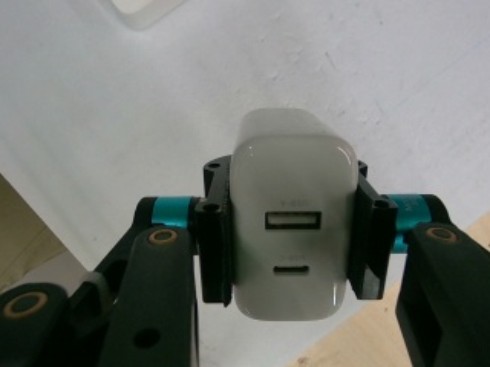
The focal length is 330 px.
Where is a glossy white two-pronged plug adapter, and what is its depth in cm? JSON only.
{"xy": [293, 172], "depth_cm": 8.4}
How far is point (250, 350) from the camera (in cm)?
26.4
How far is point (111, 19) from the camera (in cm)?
22.3
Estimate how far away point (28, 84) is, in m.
0.222
